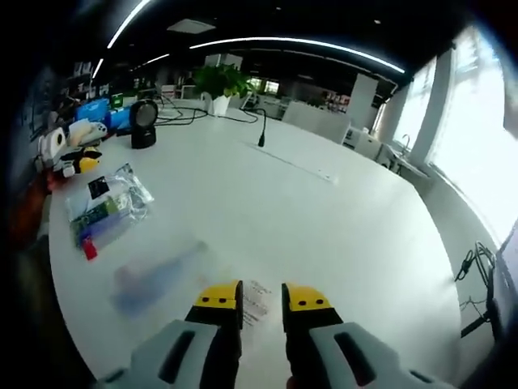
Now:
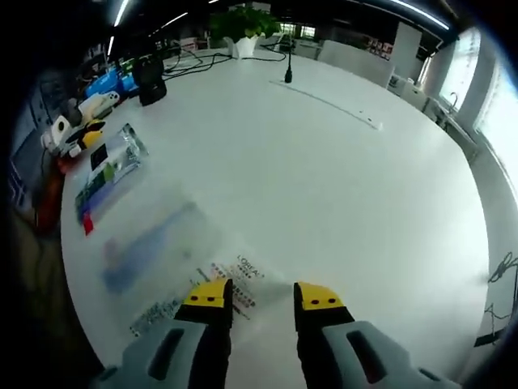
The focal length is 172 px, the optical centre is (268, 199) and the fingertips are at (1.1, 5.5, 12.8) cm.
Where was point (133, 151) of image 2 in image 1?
[136, 192]
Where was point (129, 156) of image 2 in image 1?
[132, 196]
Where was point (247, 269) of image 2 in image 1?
[258, 288]
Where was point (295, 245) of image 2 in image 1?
[288, 270]
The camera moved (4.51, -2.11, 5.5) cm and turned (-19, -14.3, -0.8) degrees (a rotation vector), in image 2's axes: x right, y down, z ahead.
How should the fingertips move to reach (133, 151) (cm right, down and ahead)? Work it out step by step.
Same point in image 1: (136, 192)
Lens distortion: too large to triangulate
Estimated depth ≈ 19.1 cm
Right of the camera ≈ -20.4 cm
Down from the camera ≈ -7.2 cm
Offset = (right, down, depth) - fingertips = (-20.4, -7.2, 19.1) - (1.1, 5.5, 12.8) = (-21.5, -12.7, 6.3) cm
Between the fingers? no
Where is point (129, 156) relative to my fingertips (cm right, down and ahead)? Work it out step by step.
Same point in image 1: (132, 196)
Lens distortion: too large to triangulate
Estimated depth ≈ 18.5 cm
Right of the camera ≈ -20.6 cm
Down from the camera ≈ -6.3 cm
Offset = (right, down, depth) - fingertips = (-20.6, -6.3, 18.5) - (1.1, 5.5, 12.8) = (-21.7, -11.8, 5.7) cm
Between the fingers? no
